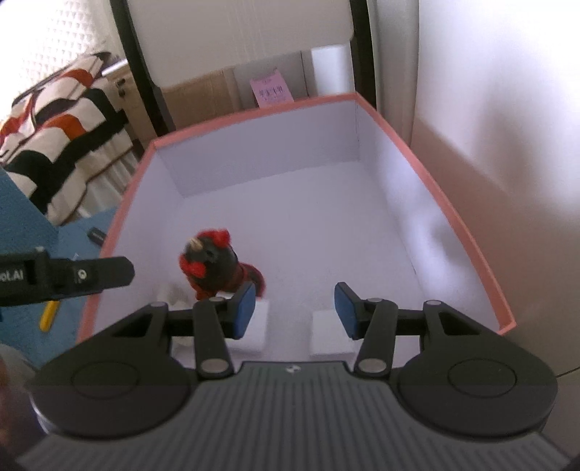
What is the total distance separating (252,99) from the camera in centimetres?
121.2

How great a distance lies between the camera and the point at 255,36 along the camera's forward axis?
0.986 feet

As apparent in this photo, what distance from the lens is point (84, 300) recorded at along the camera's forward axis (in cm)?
31.9

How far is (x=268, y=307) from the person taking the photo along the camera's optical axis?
0.274 m

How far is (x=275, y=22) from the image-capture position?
29.0cm

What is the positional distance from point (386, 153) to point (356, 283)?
15.1cm

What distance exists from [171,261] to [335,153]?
0.289 meters

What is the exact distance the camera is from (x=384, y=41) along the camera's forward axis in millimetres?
298

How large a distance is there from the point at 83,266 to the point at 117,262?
0.028 m

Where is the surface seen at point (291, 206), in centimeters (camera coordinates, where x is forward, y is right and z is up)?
(37.1, -0.5, 2.3)

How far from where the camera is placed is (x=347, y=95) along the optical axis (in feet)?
1.111

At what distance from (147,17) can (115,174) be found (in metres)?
0.720

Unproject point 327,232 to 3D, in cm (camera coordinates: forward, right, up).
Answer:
(33.1, 4.0, -1.1)

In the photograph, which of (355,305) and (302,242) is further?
(302,242)

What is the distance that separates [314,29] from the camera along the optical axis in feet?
0.999

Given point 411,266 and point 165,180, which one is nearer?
point 411,266
